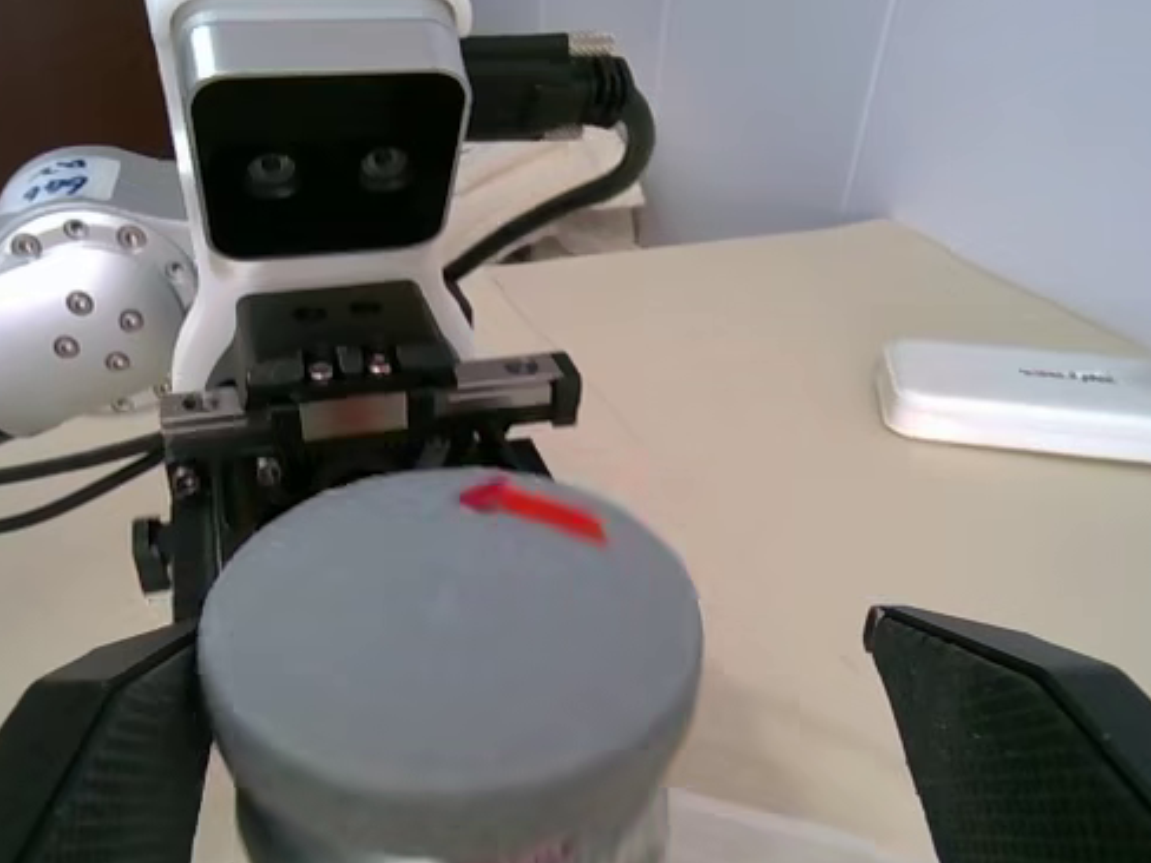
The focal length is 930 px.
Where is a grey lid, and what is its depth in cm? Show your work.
Pixel: (446, 680)
Endpoints: (201, 663), (699, 663)
Apparent span = 699 - 201 = 498 px
Real span ≈ 4.6 cm
Depth = focal length · real span / apparent span = 930 · 4.6 / 498 = 8.6 cm
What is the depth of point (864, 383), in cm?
58.8
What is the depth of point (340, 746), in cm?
7.8
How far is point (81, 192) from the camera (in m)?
0.22
